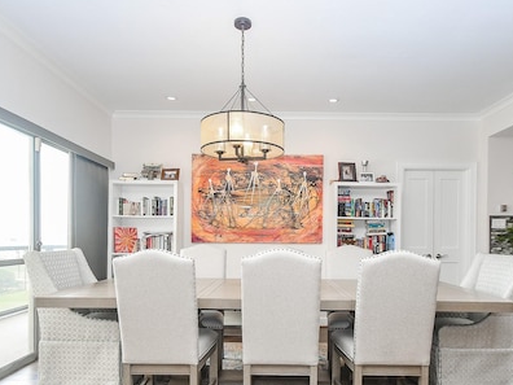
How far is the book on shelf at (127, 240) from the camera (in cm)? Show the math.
Edge pixels: (125, 226), (125, 253)
Real size ≈ 30.9 cm
Size in pixels = 253 − 226 = 27 px
Focal length ≈ 370 px
Depth = focal length × real size / size in pixels = 370 × 30.9 / 27 = 423.4 cm
